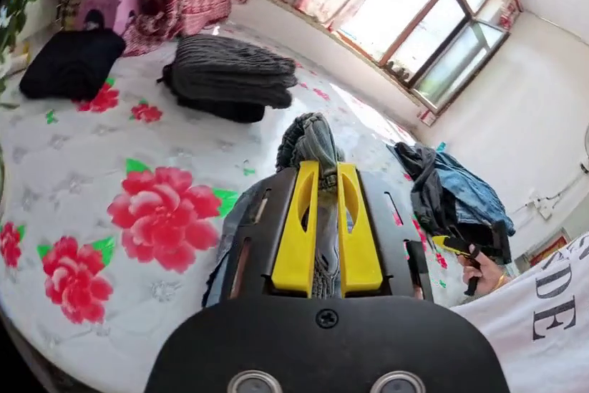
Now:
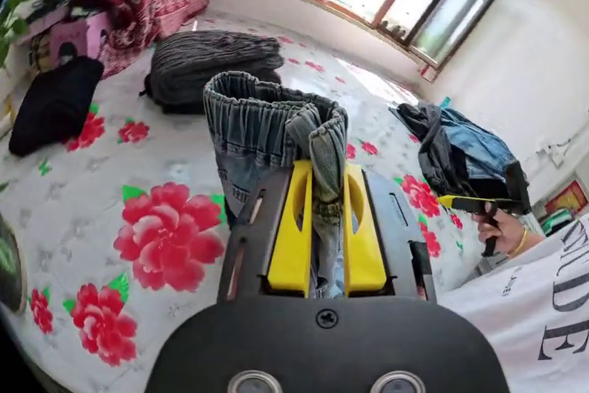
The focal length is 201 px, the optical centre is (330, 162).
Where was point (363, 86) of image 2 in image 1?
[364, 121]
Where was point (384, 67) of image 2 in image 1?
[385, 106]
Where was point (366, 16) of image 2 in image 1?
[374, 54]
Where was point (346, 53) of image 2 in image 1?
[351, 87]
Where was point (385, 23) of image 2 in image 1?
[391, 63]
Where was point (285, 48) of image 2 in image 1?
[297, 72]
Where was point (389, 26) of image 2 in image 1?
[395, 67]
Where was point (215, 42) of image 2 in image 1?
[238, 50]
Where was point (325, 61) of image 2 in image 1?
[331, 91]
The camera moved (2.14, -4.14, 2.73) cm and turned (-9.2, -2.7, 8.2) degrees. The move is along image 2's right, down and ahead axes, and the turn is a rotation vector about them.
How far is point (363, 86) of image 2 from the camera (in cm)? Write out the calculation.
Same point in image 1: (364, 121)
Lens distortion: small
With the camera's turn undone = (364, 121) rotated by (9.2, 2.7, -8.2) degrees = (367, 80)
Shift in y = 80 - 86 = -6 px, too small to triangulate
Depth by eye ≈ 137.0 cm
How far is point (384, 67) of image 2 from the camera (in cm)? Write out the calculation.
Same point in image 1: (385, 106)
Lens distortion: too large to triangulate
Depth by eye ≈ 213.6 cm
